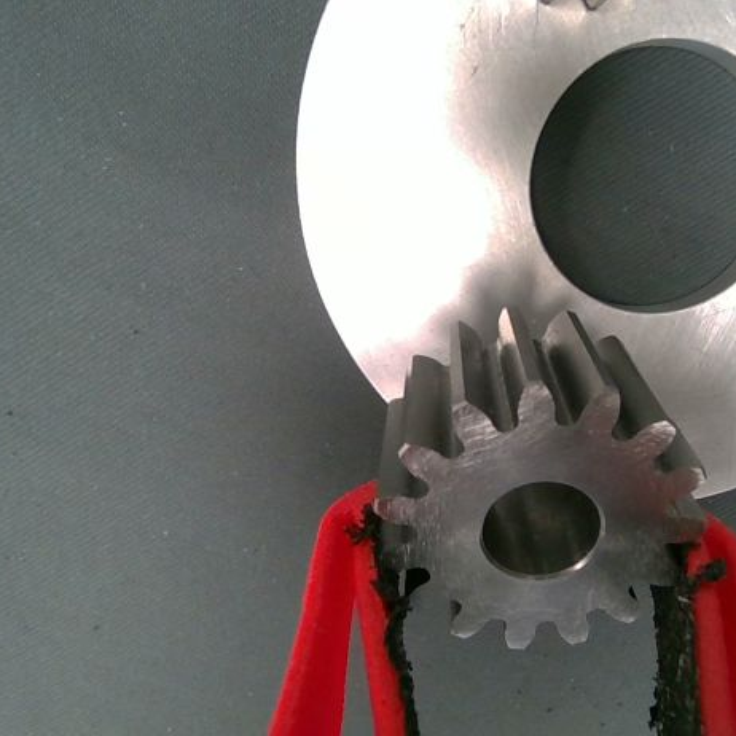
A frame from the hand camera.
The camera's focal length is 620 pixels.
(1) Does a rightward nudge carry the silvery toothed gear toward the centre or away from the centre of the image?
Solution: away from the centre
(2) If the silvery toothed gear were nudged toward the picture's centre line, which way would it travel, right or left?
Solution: left
